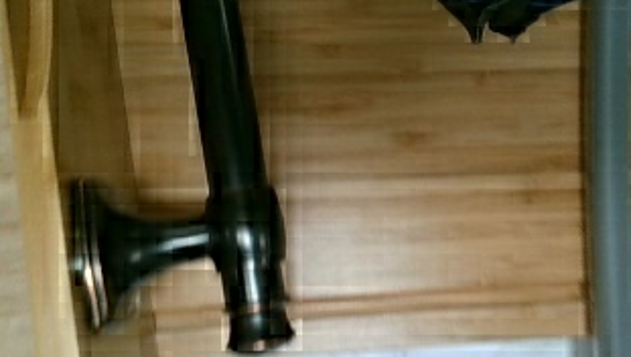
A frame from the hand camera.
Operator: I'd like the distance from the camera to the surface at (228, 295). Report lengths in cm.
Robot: Approximately 23.2 centimeters.
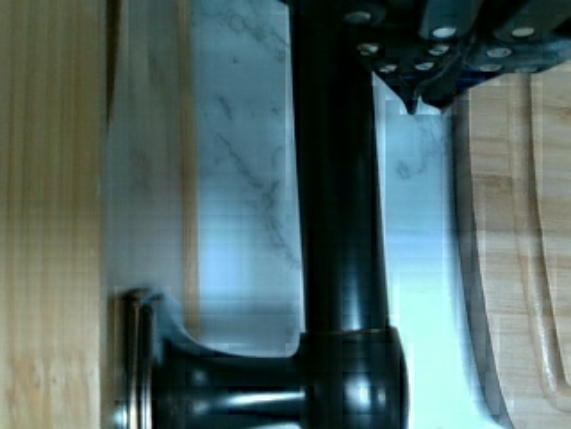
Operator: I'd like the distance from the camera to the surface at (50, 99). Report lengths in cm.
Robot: Approximately 9.6 centimeters.
